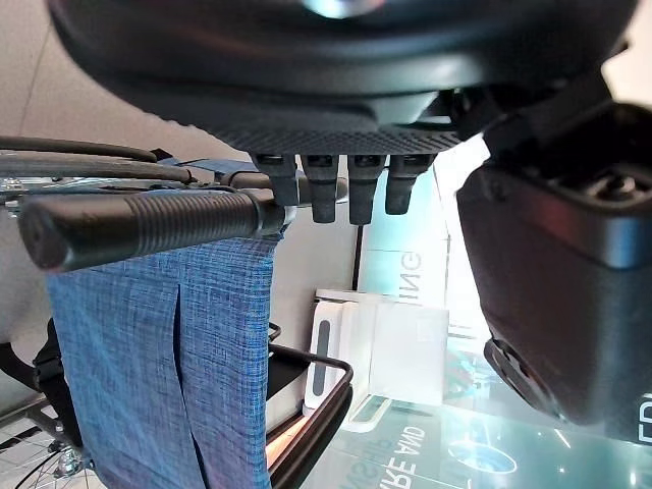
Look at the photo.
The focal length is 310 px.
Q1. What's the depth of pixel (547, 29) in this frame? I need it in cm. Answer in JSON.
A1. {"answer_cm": 4.5}

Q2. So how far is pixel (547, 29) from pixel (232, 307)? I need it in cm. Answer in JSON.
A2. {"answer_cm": 28.0}

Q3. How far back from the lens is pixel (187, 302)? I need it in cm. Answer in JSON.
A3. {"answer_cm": 30.4}

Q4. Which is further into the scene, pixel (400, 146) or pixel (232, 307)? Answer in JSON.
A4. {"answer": "pixel (232, 307)"}

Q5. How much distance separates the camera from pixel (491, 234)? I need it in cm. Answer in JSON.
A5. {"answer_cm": 7.4}

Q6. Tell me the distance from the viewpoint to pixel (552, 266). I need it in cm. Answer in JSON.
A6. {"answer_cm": 6.3}

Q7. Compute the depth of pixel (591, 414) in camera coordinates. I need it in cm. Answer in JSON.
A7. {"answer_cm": 7.0}

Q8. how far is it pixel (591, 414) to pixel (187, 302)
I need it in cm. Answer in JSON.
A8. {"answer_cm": 31.3}

